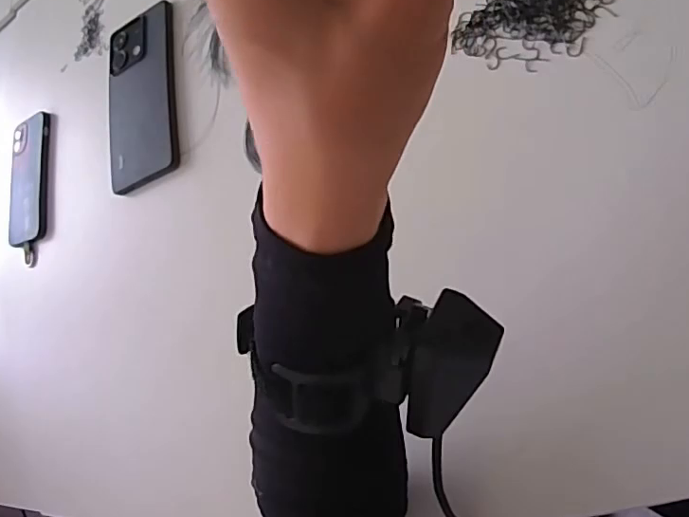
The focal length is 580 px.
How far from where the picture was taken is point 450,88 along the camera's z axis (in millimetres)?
345

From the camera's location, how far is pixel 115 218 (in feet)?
1.571

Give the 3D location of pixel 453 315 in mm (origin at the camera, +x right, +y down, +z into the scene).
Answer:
(42, 22, 221)

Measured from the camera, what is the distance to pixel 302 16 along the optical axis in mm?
136

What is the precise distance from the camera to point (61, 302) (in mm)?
515

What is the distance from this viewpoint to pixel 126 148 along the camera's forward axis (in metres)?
0.470

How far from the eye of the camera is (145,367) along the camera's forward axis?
47.0 cm

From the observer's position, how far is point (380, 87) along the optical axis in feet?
0.475

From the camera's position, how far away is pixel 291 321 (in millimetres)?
207

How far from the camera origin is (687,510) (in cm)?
38.1
